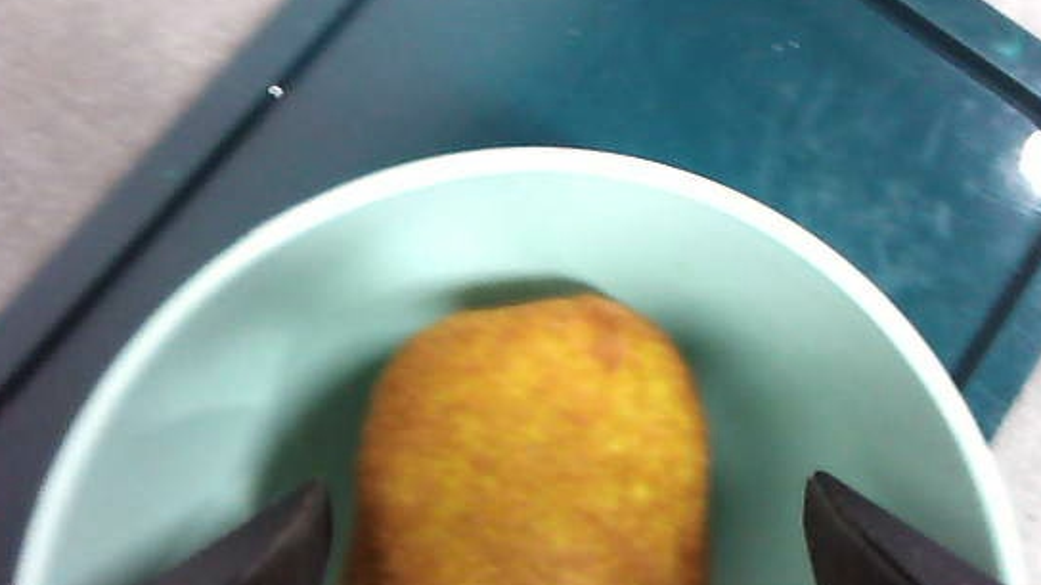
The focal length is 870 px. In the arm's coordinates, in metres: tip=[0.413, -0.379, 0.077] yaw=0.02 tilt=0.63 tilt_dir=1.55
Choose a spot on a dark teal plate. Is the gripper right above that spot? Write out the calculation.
Dark teal plate: pixel (710, 46)
Going straight down, the gripper lands at: (578, 502)
Gap right in the picture ≈ 0.030 m
Gap up in the picture ≈ 0.094 m
Picture right, in the arm's axes = (cos(yaw), sin(yaw)) = (cos(0.02), sin(0.02)) = (1.000, 0.020)
Picture up, in the arm's axes = (-sin(yaw), cos(yaw)) = (-0.020, 1.000)
Move = gap right × picture right + gap up × picture up = 0.030 × (1.000, 0.020) + 0.094 × (-0.020, 1.000) = (0.028, 0.095) m
Target = tip + move = (0.413, -0.379) + (0.028, 0.095) = (0.441, -0.284) m
Distance to move = √(0.028² + 0.095²) = 0.099 m
Lined up (within 0.02 m)? 0.099 ≥ 0.02, so no
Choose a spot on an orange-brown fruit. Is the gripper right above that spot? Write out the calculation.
Orange-brown fruit: pixel (529, 524)
Going straight down, the gripper lands at: (578, 502)
Gap right in the picture ≈ -0.007 m
Gap up in the picture ≈ -0.003 m
Picture right, in the arm's axes = (cos(yaw), sin(yaw)) = (cos(0.02), sin(0.02)) = (1.000, 0.020)
Picture up, in the arm's axes = (-sin(yaw), cos(yaw)) = (-0.020, 1.000)
Move = gap right × picture right + gap up × picture up = -0.007 × (1.000, 0.020) + (-0.003) × (-0.020, 1.000) = (-0.007, -0.003) m
Target = tip + move = (0.413, -0.379) + (-0.007, -0.003) = (0.406, -0.382) m
Distance to move = √((-0.007)² + (-0.003)²) = 0.008 m
Lined up (within 0.02 m)? 0.008 < 0.02, so yes
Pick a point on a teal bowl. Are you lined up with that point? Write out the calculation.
Teal bowl: pixel (844, 389)
Going straight down, the gripper lands at: (578, 502)
Gap right in the picture ≈ 0.037 m
Gap up in the picture ≈ 0.015 m
Picture right, in the arm's axes = (cos(yaw), sin(yaw)) = (cos(0.02), sin(0.02)) = (1.000, 0.020)
Picture up, in the arm's axes = (-sin(yaw), cos(yaw)) = (-0.020, 1.000)
Move = gap right × picture right + gap up × picture up = 0.037 × (1.000, 0.020) + 0.015 × (-0.020, 1.000) = (0.037, 0.016) m
Target = tip + move = (0.413, -0.379) + (0.037, 0.016) = (0.450, -0.363) m
Distance to move = √(0.037² + 0.016²) = 0.040 m
Lined up (within 0.02 m)? 0.040 ≥ 0.02, so no
